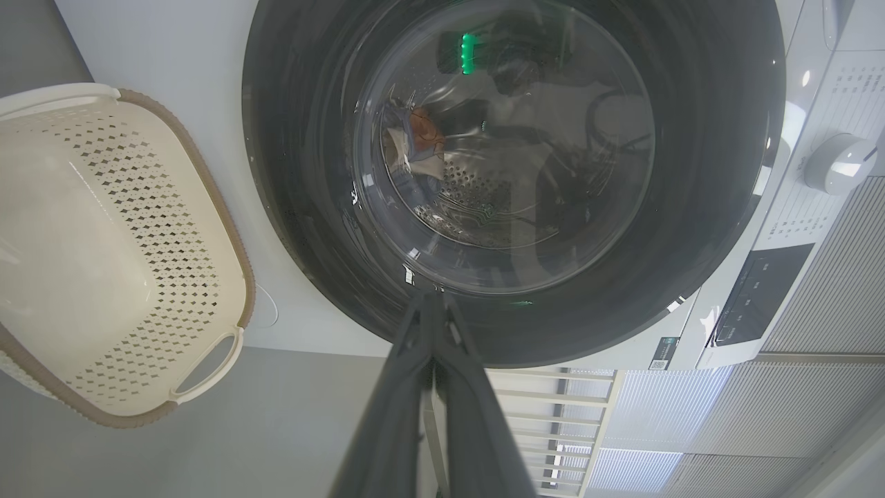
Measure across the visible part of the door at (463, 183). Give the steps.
Real size: about 43.3 cm
Edge pixels: (256, 183), (753, 183)
Size in the image = 753 - 256 = 497 px
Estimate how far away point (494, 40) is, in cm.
29.3
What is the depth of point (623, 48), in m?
0.26
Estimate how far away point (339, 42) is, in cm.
26.8
